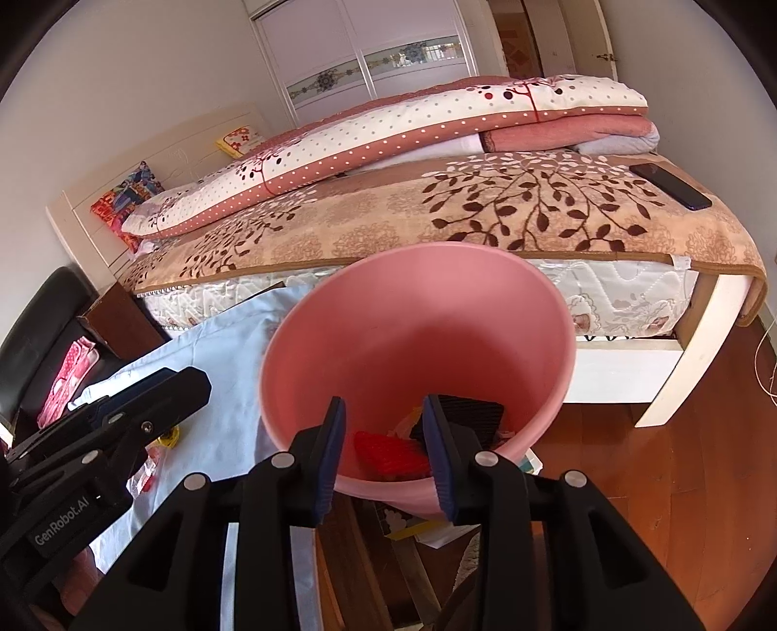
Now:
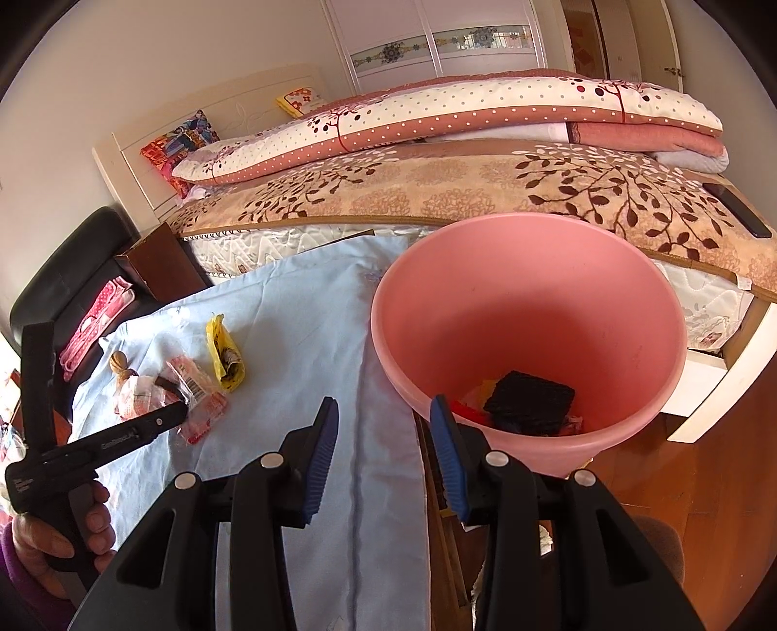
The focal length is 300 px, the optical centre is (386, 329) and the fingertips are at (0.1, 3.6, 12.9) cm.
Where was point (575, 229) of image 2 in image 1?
[465, 252]
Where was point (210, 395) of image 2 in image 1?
[155, 450]
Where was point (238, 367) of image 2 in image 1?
[174, 426]
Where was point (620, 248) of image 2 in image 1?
[510, 264]
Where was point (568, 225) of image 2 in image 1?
[458, 250]
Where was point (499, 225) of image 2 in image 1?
[390, 261]
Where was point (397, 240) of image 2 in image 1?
[303, 289]
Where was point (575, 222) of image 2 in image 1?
[464, 246]
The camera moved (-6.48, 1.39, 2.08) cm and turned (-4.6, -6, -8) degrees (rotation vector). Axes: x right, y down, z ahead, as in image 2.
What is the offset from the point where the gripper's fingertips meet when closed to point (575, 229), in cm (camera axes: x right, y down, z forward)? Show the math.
In image 1: (465, 252)
Lens distortion: too large to triangulate
Depth by eye: about 22.0 cm
Right of the camera: about 17.1 cm
Down from the camera: about -9.1 cm
Offset = (right, down, depth) - fingertips = (17.1, -9.1, 22.0) - (0.1, 3.6, 12.9) = (17.0, -12.7, 9.1) cm
Would the fingertips close on that exact spot? no
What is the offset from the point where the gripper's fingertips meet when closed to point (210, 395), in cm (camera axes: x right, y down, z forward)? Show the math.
In image 1: (155, 450)
Lens distortion: too large to triangulate
Depth by eye: about 21.5 cm
Right of the camera: about -14.7 cm
Down from the camera: about 5.5 cm
Offset = (right, down, depth) - fingertips = (-14.7, 5.5, 21.5) - (0.1, 3.6, 12.9) = (-14.8, 1.9, 8.6) cm
Would the fingertips close on that exact spot? no
